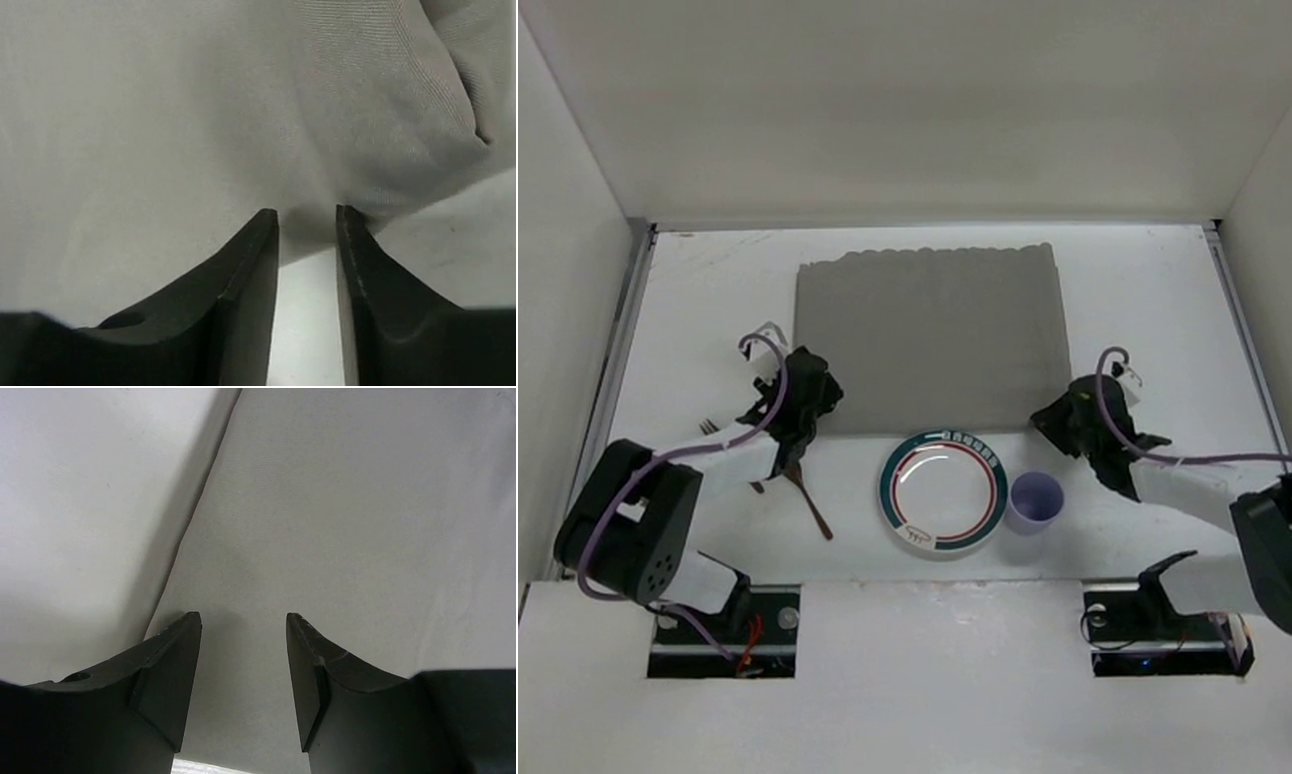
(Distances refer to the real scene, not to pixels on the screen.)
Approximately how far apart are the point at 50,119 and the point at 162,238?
98mm

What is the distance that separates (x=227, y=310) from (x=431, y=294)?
0.111ft

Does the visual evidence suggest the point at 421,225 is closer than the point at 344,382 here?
Yes

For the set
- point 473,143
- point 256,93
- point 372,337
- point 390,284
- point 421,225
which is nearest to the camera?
point 372,337

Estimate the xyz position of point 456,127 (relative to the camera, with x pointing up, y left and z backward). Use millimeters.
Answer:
(15, -47, -120)

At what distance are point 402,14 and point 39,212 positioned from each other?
0.260 metres

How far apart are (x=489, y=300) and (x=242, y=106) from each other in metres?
0.098

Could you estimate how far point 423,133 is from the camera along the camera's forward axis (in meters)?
0.124

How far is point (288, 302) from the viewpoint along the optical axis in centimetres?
19.3

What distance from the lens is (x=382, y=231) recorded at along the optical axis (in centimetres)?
15.5

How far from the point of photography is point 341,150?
0.144 metres

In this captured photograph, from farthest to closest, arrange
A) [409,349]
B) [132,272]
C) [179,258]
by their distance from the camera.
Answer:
[132,272]
[179,258]
[409,349]

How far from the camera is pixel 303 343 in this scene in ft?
0.635

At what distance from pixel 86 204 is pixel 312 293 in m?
0.144

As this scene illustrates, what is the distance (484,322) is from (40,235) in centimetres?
32.5

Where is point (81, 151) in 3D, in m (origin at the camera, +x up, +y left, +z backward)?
(0.021, 0.085, -0.267)

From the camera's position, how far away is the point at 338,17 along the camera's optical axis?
133 millimetres

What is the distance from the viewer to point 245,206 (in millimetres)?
190

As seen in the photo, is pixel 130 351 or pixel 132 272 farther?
pixel 132 272

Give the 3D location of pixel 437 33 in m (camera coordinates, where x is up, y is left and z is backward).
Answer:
(0.039, -0.044, -0.124)

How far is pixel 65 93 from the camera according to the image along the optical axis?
0.263m

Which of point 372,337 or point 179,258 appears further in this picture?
point 179,258

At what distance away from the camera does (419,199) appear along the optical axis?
0.139m
